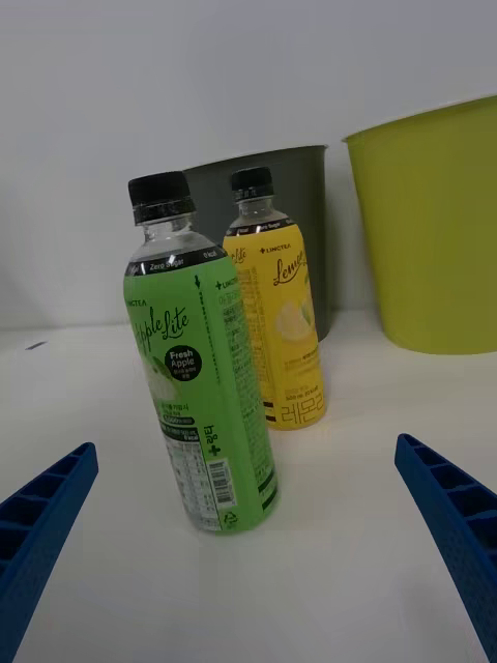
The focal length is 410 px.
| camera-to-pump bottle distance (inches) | Not found. |
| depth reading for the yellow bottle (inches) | 12 |
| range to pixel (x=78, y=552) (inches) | 10 |
